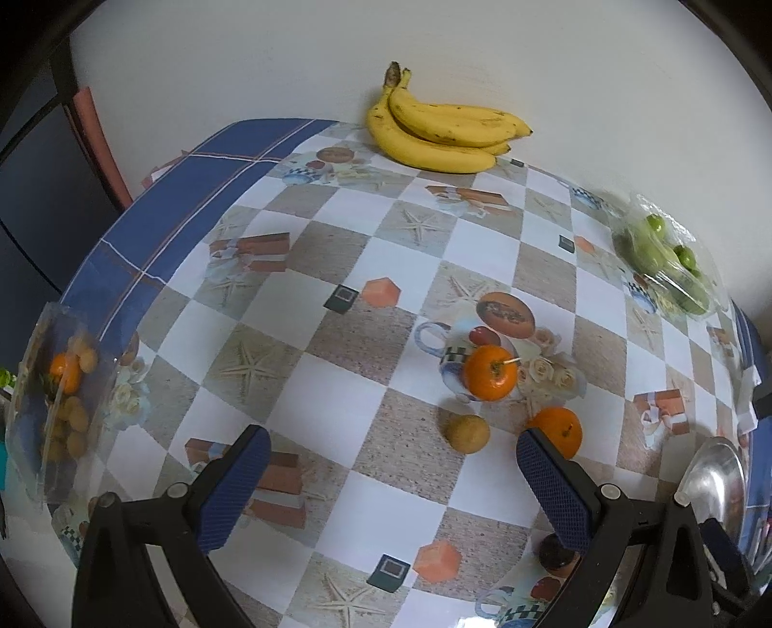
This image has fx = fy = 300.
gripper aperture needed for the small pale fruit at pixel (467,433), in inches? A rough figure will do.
1 inch

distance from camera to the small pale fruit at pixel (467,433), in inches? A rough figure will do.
7 inches

